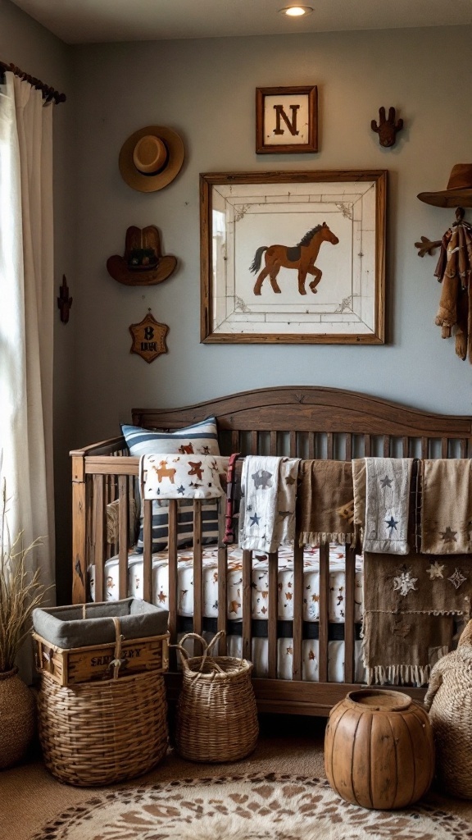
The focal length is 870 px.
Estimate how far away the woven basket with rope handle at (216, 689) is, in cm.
255.7
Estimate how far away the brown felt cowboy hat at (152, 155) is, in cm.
354.3
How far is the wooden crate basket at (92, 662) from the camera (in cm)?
244.9
